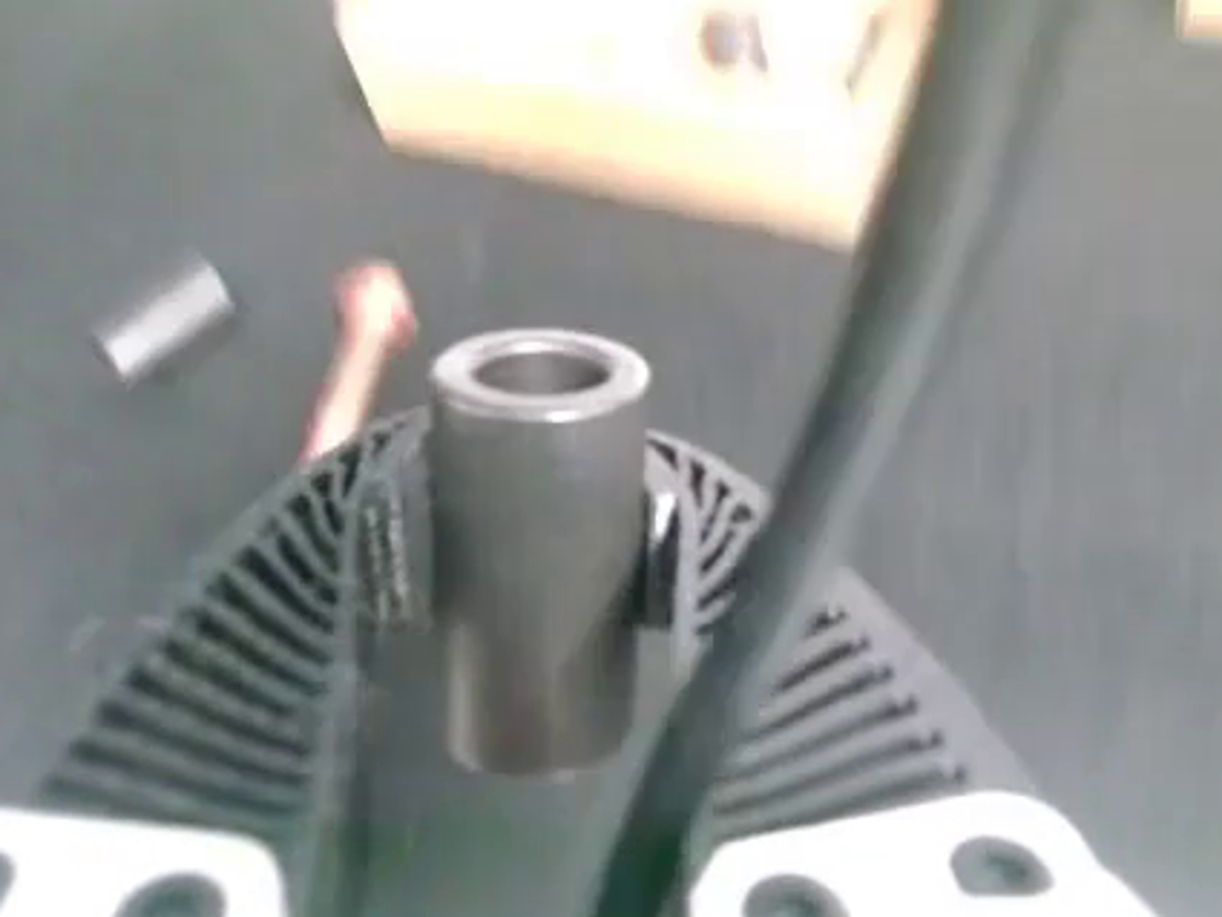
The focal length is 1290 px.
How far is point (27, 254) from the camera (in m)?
0.391
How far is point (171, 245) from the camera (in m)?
0.382
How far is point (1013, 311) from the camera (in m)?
0.314
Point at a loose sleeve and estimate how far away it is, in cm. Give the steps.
Location: (165, 314)
Endpoints: (110, 364), (223, 279)
Apparent size = √((223 - 110)² + (364 - 279)²) = 141 px
Physical size ≈ 3.7 cm
Depth = focal length · physical size / apparent size = 1290 · 3.7 / 141 = 33.9 cm
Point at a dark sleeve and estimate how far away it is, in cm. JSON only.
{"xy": [533, 559], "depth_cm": 11.1}
